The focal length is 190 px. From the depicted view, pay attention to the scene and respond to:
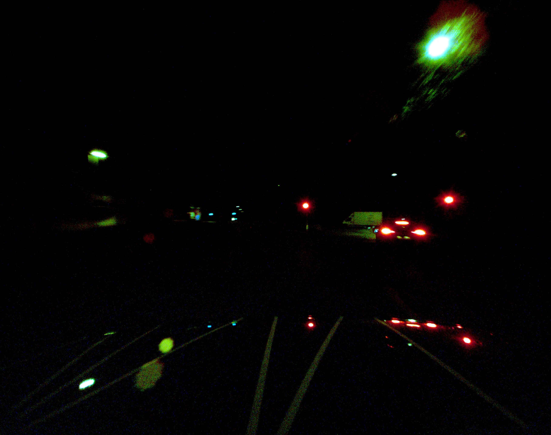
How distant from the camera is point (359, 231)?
1271 inches

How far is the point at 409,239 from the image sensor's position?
8234mm

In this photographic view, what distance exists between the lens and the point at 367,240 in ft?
60.3

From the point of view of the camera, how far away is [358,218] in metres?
33.8

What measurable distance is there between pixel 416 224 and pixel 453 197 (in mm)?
26923

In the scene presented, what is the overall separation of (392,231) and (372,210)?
1593 inches

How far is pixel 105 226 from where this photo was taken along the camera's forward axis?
16.2m

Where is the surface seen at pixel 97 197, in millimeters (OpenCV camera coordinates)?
(-14061, -1737, 15193)

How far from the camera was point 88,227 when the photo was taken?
1357 centimetres

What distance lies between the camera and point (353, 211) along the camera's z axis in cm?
4737

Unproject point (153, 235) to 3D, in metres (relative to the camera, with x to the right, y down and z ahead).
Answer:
(-10.03, 1.31, 15.77)

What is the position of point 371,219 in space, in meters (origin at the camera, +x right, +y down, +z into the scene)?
(16.01, -0.05, 32.58)

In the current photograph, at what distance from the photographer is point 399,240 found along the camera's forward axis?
27.4 ft

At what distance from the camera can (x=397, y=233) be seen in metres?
8.46
